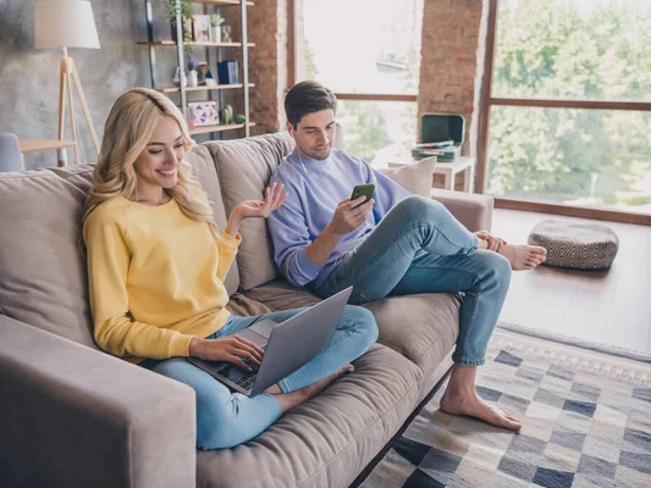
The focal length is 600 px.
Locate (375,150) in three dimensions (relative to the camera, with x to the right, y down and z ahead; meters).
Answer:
(0.46, -0.85, 5.47)

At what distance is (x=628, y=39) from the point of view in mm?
4290

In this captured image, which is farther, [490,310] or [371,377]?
[490,310]

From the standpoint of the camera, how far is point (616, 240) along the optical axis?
11.2ft

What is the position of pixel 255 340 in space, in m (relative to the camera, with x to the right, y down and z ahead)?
(-0.17, 0.23, 1.42)

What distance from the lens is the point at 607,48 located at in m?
4.36

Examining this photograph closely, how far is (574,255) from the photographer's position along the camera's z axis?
10.9ft

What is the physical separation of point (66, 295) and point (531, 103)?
412 cm

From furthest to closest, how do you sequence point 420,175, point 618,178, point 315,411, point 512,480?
point 618,178 → point 420,175 → point 512,480 → point 315,411

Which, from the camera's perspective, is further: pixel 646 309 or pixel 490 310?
pixel 646 309

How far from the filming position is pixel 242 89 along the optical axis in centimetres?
560

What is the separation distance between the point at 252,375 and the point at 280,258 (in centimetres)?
66

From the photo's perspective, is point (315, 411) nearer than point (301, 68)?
Yes

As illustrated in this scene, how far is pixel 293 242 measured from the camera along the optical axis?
1.90 meters

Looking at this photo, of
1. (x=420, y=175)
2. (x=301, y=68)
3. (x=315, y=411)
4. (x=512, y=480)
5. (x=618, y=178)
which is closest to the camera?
(x=315, y=411)

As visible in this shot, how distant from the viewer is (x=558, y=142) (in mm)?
4626

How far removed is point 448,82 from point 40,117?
10.00ft

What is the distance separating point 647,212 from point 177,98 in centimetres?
389

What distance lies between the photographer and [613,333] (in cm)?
256

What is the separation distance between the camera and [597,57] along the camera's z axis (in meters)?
4.39

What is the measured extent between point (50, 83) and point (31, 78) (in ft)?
0.53

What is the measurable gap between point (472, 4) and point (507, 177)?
4.45 ft

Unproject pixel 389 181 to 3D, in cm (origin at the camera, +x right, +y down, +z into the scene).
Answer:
(23, -23, 222)
